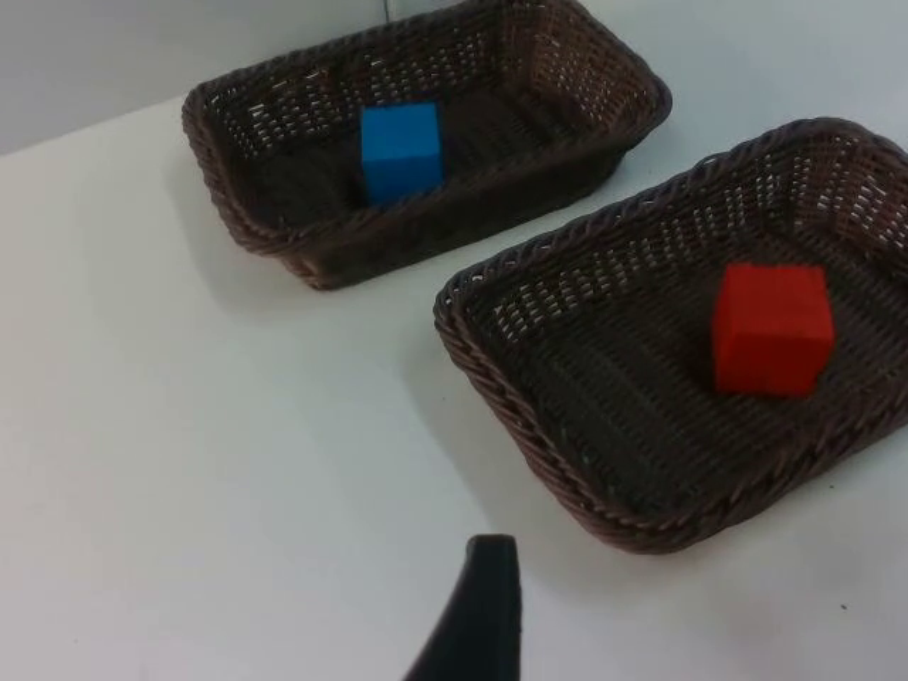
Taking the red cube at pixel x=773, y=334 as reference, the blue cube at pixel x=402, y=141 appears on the left side in the photo.
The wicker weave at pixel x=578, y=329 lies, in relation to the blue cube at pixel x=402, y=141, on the right side of it in the image.
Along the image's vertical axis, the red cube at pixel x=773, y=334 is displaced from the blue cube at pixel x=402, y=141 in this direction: down.
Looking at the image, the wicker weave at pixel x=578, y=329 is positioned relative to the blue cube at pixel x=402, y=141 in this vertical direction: down.
